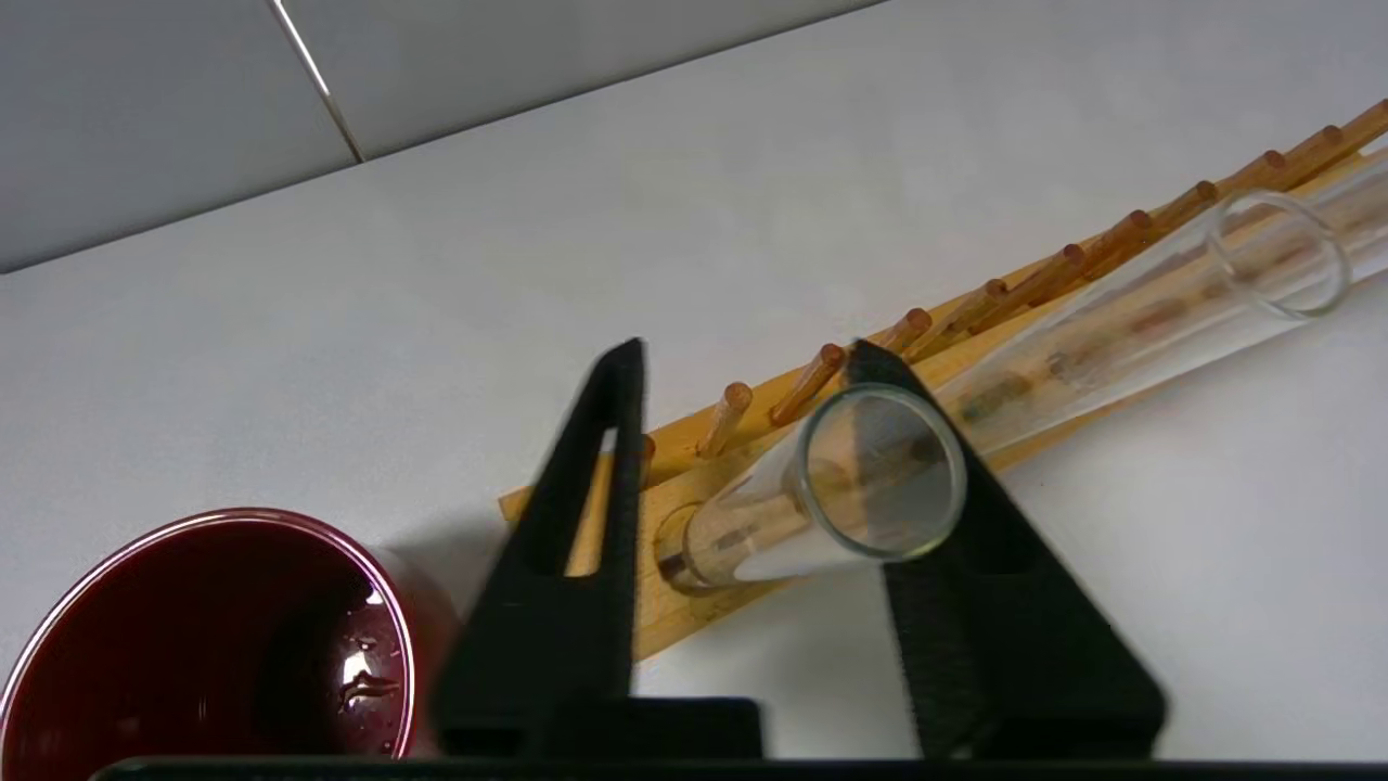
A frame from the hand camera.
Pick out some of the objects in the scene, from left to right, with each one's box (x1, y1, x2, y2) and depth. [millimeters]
dark red cup: [0, 509, 457, 781]; 204 mm
wooden test tube rack: [499, 101, 1388, 658]; 241 mm

